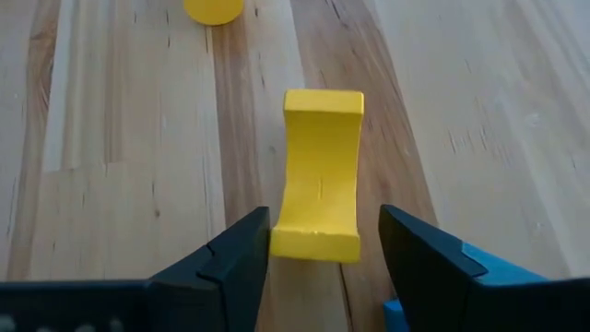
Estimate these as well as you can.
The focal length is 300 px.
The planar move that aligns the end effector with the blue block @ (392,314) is 0.9 inches to the right and 1.4 inches down.
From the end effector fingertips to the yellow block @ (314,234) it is 0.6 inches.
